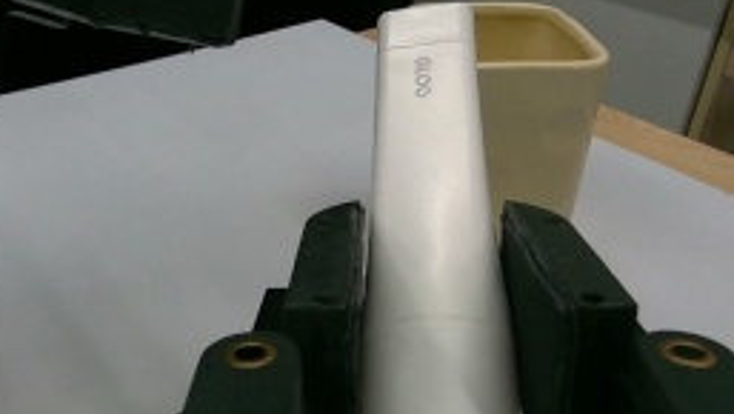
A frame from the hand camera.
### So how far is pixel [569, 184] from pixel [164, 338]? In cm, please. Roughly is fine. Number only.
19

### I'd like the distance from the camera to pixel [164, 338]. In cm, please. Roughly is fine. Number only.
27

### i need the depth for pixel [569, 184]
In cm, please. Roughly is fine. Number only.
27

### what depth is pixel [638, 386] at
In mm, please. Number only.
61

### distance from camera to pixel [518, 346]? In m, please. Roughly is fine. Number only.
0.08

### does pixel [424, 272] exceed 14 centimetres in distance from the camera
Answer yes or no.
No.

